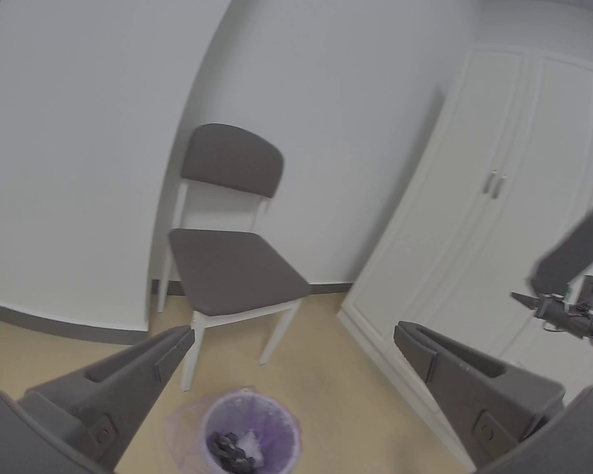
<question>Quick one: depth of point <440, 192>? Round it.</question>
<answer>The depth is 0.90 meters.</answer>
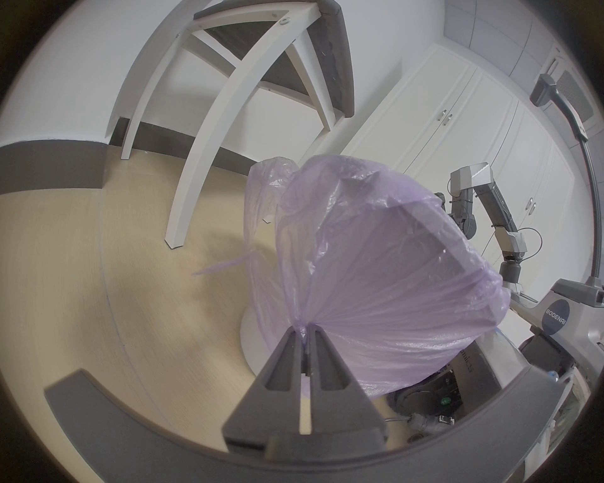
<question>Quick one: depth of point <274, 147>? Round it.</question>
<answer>The depth is 0.83 meters.</answer>
